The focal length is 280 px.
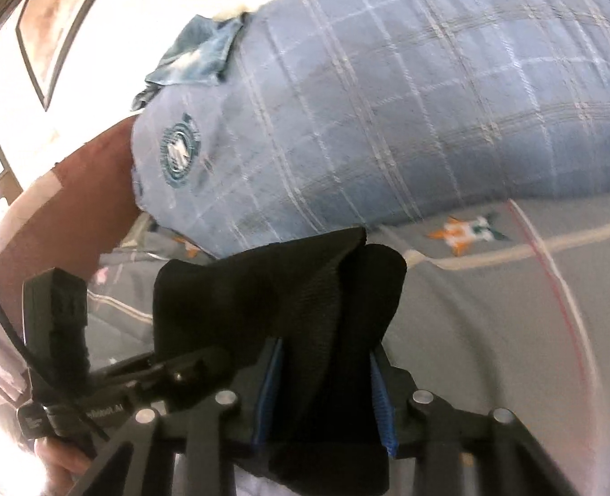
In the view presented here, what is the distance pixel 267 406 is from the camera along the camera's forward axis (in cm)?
7.7

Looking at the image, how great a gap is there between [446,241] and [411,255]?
0.051 m

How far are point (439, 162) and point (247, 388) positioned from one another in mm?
357

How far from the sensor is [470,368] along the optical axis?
0.164m

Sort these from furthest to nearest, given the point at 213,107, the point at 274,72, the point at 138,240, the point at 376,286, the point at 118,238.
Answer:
1. the point at 118,238
2. the point at 138,240
3. the point at 213,107
4. the point at 274,72
5. the point at 376,286

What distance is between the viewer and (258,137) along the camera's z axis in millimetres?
437

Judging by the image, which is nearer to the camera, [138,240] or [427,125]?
[427,125]

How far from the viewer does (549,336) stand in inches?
5.53

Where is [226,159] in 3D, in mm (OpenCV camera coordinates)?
(-146, -165, 481)

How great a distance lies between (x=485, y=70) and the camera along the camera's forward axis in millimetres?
244

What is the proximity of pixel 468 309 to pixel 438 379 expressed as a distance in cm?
7.2

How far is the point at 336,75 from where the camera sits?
1.125 ft

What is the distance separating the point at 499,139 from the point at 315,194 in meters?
0.286

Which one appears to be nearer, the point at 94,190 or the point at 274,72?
the point at 274,72

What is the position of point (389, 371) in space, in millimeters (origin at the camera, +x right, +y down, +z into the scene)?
(29, 43, 87)

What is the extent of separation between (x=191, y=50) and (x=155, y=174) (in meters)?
0.313

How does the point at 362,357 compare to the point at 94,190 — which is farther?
the point at 94,190

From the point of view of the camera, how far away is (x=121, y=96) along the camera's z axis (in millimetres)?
756

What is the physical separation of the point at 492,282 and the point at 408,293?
86mm

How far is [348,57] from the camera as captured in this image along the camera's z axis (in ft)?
1.066

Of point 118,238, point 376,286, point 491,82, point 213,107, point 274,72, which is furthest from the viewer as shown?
point 118,238

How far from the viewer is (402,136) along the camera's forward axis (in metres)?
0.337

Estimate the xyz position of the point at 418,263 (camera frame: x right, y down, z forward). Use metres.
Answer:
(0.123, 0.015, 0.284)
